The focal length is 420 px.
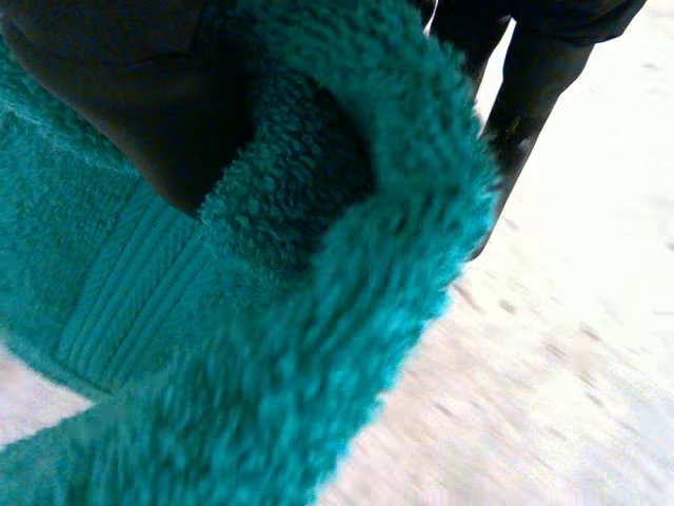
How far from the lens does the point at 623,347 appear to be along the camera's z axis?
0.52 m

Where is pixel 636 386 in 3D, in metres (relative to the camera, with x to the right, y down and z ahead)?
(0.371, 0.167, 0.503)

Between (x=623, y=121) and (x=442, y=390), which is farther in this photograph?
(x=623, y=121)

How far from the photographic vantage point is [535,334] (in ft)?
1.69

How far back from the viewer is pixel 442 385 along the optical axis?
48.7 cm

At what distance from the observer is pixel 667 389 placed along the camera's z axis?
50.4cm

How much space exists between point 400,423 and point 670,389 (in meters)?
0.34

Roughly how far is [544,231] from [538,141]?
141 millimetres

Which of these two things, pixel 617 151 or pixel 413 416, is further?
pixel 617 151

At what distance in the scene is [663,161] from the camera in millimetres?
610

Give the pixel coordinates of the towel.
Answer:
[316, 316]

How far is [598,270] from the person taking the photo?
548 millimetres

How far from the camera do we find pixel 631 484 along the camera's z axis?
0.47 meters

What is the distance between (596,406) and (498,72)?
0.49 metres

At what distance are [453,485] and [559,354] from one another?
0.20 meters

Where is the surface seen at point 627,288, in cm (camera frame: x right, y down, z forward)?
(38.8, 5.1, 54.3)

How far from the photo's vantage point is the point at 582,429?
18.97 inches
